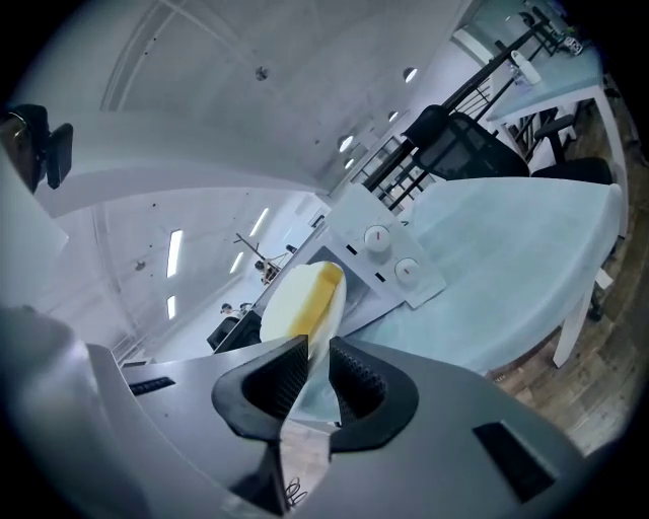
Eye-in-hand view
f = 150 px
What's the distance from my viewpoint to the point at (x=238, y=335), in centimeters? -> 34.0 cm
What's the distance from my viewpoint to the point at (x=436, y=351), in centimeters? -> 17.8 cm
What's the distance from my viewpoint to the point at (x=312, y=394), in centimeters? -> 30.9 cm
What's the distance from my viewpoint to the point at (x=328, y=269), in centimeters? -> 13.0 cm
